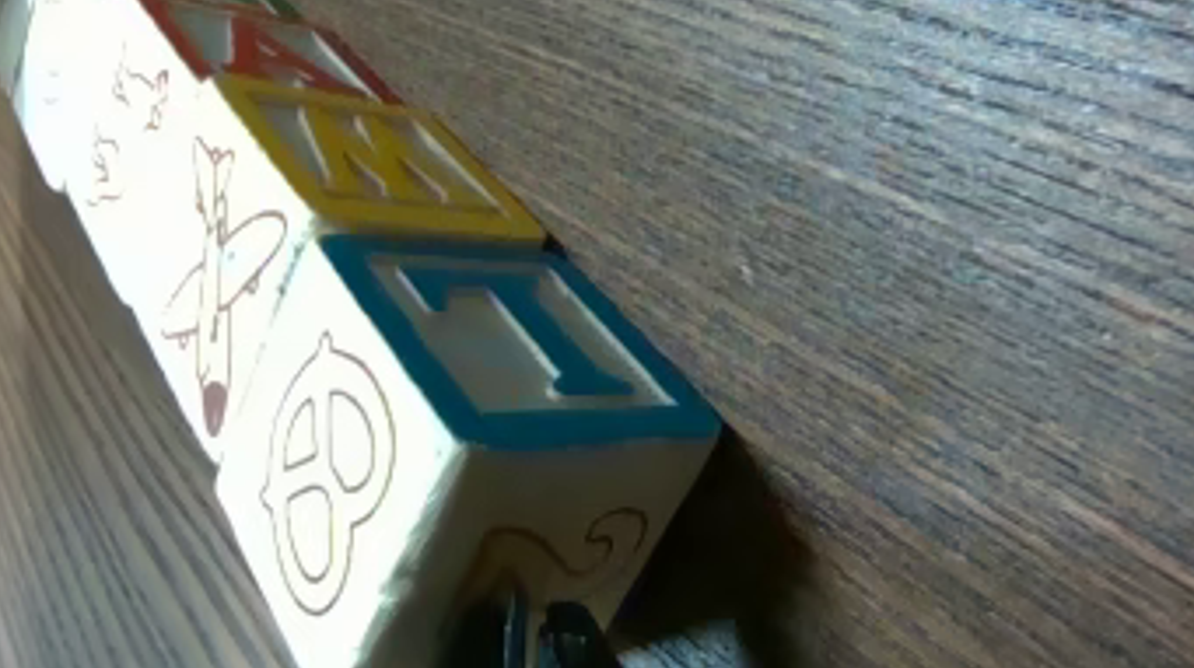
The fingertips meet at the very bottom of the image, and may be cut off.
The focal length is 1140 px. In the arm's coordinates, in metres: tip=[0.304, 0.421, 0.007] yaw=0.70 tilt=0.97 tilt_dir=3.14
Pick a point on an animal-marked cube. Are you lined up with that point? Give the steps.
Animal-marked cube: pixel (474, 435)
Where the gripper would land if lowered vertically: (525, 656)
Error right in the picture ≈ 0.008 m, ignoring height (the point only appears left of the landing spot because of the viewpoint)
Error up in the picture ≈ 0.018 m
Picture right, in the arm's axes = (cos(yaw), sin(yaw)) = (cos(0.70), sin(0.70)) = (0.765, 0.644)
Picture up, in the arm's axes = (-sin(yaw), cos(yaw)) = (-0.644, 0.765)
Move = error right × picture right + error up × picture up = 0.008 × (0.765, 0.644) + 0.018 × (-0.644, 0.765) = (-0.005, 0.019) m
Target = tip + move = (0.304, 0.421) + (-0.005, 0.019) = (0.299, 0.440) m
Length of the move = √((-0.005)² + 0.019²) = 0.01965 m
Lined up (within 0.02 m)? 0.01965 < 0.02, so yes
